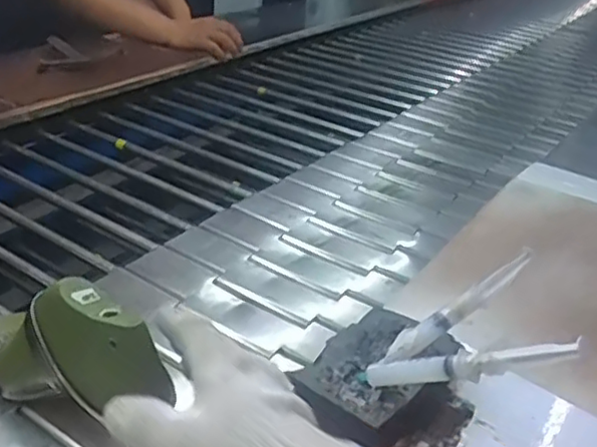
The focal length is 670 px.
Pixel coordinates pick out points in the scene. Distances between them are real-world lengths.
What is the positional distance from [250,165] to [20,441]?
575 millimetres

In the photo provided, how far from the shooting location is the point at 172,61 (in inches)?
53.89

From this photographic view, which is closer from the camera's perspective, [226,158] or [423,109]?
[226,158]

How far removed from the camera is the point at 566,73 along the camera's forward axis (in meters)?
1.60

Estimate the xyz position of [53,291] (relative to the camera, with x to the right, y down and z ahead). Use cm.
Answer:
(-18.2, 5.0, 49.0)

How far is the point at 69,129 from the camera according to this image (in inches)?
43.73

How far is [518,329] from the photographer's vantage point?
61.1cm

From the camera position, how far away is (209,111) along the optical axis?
1217 mm

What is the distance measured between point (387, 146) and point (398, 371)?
72.0cm

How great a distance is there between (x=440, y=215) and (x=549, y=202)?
13.8 centimetres

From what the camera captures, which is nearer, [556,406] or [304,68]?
[556,406]

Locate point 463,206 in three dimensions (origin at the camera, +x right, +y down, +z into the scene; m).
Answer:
(0.230, -0.023, 0.949)

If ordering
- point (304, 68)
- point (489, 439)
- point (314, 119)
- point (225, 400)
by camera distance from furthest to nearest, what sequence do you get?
point (304, 68), point (314, 119), point (489, 439), point (225, 400)

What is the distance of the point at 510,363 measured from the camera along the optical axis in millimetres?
424

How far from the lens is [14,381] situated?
54.6 centimetres

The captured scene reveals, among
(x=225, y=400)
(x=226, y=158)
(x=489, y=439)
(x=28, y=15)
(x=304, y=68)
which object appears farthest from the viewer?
(x=304, y=68)

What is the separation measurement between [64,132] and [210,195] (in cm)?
31.4

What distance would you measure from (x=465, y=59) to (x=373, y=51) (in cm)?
23.3

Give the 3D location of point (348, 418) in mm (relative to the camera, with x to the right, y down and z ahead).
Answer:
(34, 135, 463)

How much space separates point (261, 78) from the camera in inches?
56.33

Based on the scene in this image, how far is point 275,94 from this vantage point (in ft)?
4.41

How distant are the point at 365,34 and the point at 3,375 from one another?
59.16 inches
